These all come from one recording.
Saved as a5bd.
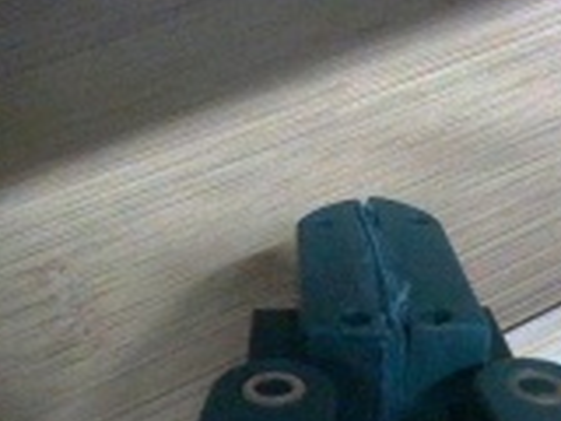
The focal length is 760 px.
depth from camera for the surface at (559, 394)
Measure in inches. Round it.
3 in
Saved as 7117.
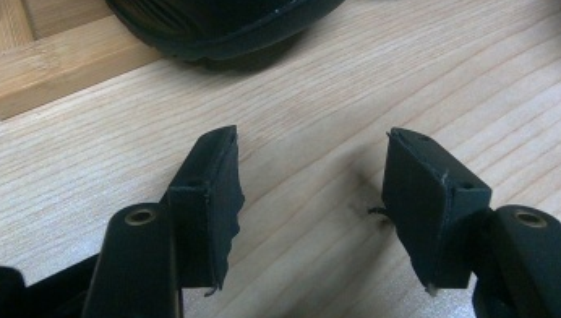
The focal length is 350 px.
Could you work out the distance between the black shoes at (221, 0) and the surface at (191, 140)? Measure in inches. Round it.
2 in
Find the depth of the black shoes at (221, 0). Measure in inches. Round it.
4 in
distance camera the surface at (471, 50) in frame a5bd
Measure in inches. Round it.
6 in
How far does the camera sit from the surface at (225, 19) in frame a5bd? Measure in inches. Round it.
6 in
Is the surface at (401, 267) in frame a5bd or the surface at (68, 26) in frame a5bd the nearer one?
the surface at (401, 267) in frame a5bd
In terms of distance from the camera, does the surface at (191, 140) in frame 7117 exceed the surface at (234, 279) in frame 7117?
yep
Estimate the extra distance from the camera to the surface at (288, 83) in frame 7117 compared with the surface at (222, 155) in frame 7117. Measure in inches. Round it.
2 in
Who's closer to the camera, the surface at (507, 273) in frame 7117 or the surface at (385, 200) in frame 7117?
the surface at (507, 273) in frame 7117
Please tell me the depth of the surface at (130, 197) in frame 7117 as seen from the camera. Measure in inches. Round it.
4 in
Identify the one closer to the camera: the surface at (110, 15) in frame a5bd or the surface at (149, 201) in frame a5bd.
the surface at (149, 201) in frame a5bd
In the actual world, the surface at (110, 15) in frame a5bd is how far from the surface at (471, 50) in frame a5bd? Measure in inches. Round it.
3 in
